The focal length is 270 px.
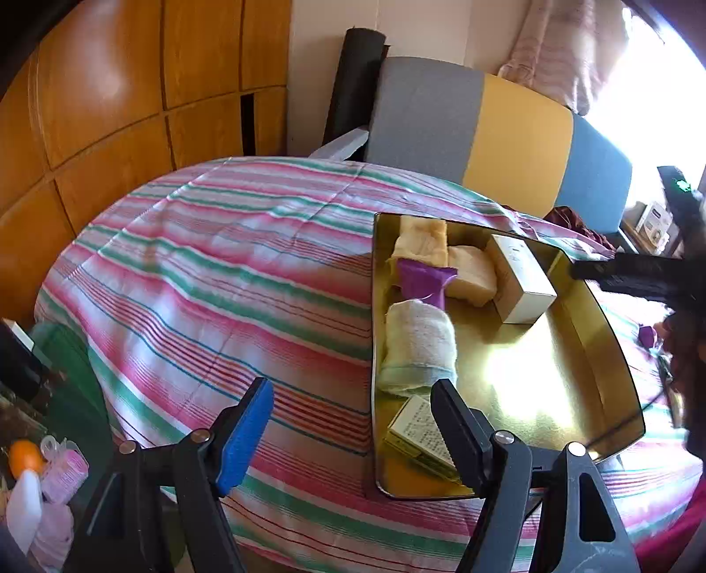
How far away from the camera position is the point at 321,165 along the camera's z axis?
48.3 centimetres

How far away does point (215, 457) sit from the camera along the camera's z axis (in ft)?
0.216

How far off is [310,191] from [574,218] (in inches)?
29.07

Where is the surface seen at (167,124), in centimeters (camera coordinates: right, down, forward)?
(-53.0, -53.2, 51.2)

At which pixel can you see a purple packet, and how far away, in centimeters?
(424, 282), 22.9 centimeters

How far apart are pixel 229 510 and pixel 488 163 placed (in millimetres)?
1078

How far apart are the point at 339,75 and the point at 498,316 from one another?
3.619 ft

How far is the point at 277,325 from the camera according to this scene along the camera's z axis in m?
0.241

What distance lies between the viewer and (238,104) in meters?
0.747

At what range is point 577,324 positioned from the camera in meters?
0.254

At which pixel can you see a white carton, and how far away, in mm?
[521, 280], 232 mm

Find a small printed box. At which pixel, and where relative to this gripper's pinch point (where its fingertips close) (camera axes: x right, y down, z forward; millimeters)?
(419, 434), offset (42, 42, 18)

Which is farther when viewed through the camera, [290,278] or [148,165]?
[148,165]

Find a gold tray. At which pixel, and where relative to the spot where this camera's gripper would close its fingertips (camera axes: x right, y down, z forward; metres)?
(574, 397), offset (0.234, 0.058, 0.070)

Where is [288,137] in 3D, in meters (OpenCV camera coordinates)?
(-0.321, -0.883, 1.175)

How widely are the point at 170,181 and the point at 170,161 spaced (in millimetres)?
241

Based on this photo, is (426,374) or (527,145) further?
(527,145)

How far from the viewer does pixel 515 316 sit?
249 mm

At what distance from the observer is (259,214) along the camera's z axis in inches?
14.44

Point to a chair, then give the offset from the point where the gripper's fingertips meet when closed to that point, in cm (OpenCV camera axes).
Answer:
(486, 119), offset (46.9, -69.1, 55.4)

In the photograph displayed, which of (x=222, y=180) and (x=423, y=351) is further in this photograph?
(x=222, y=180)

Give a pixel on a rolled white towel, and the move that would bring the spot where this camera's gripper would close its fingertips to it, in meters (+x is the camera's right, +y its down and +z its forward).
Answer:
[417, 344], offset (0.046, -0.010, 0.050)

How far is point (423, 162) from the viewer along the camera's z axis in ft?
2.802
